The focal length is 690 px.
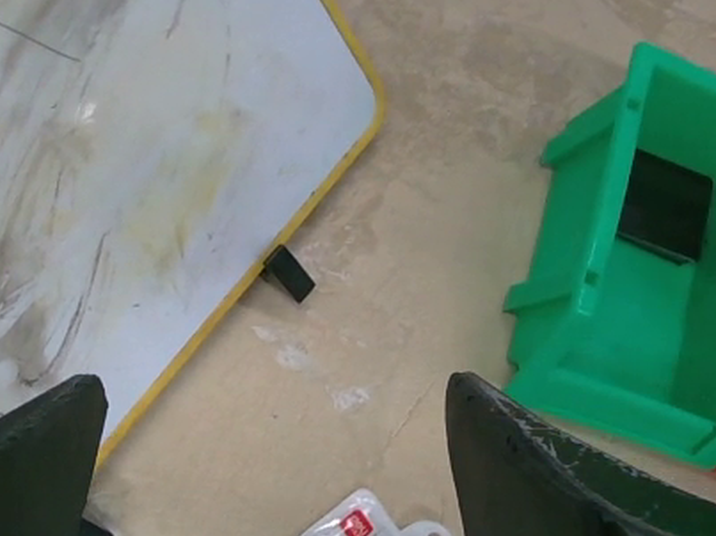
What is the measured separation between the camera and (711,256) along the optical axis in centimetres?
40.9

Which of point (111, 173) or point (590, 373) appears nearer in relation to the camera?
point (111, 173)

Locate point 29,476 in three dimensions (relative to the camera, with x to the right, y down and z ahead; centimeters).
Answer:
(-5.0, 3.2, 10.2)

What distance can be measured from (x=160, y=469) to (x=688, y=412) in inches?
10.90

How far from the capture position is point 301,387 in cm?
34.8

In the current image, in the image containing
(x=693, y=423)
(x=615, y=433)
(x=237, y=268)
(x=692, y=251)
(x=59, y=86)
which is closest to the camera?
(x=59, y=86)

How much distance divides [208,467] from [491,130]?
9.53 inches

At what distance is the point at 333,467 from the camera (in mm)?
344

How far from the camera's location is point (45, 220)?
10.16 inches

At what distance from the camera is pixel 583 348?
1.281ft

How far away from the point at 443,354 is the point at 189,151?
170 millimetres

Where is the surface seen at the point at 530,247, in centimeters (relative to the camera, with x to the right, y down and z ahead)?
(9.6, -1.1, 39.6)

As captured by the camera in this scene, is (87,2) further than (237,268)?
No

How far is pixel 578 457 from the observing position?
0.319ft

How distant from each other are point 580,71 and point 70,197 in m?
0.31

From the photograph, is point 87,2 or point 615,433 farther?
point 615,433

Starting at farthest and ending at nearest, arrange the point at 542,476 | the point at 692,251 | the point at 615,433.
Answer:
1. the point at 692,251
2. the point at 615,433
3. the point at 542,476

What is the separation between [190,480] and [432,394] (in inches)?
5.12

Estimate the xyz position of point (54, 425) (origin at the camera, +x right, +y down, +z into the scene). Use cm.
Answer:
(-5.1, 2.7, 11.3)

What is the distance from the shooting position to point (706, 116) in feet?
1.21

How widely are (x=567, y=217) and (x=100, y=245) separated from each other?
0.764 ft

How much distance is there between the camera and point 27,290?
0.26 metres

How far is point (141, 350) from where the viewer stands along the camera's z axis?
0.30 metres
